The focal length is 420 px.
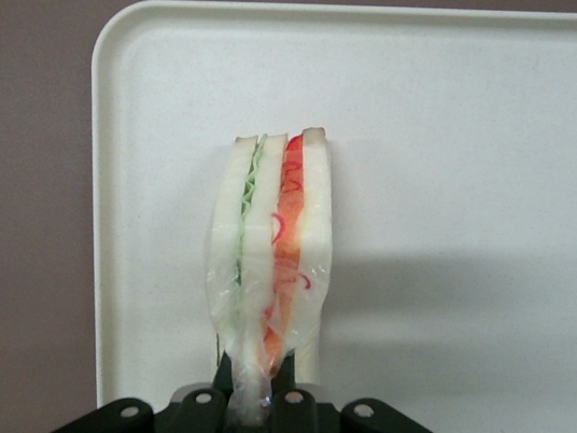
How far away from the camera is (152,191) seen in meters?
0.228

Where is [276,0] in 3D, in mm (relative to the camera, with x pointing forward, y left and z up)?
(223, 6, 113)

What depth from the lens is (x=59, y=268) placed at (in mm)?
233

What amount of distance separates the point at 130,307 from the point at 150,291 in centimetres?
1.4

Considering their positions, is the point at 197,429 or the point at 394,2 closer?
the point at 197,429

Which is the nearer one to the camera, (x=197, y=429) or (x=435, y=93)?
(x=197, y=429)

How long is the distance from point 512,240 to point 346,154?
103mm

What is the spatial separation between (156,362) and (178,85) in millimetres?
153

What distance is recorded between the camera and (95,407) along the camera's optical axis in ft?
0.778

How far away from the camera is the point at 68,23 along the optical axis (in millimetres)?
226

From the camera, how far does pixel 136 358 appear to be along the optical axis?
0.232m

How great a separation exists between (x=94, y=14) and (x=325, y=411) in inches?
8.90

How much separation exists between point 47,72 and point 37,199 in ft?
0.226

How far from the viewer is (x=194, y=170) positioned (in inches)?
8.93

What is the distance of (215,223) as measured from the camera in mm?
157

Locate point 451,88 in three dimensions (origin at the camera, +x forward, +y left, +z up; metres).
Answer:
(0.223, -0.087, 0.068)

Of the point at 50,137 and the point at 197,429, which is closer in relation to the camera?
the point at 197,429

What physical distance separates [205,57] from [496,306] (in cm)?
20.9

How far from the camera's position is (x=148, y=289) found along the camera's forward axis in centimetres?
23.1

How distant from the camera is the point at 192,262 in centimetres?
22.9

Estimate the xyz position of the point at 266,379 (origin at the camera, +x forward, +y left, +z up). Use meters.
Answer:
(0.131, 0.007, -0.052)
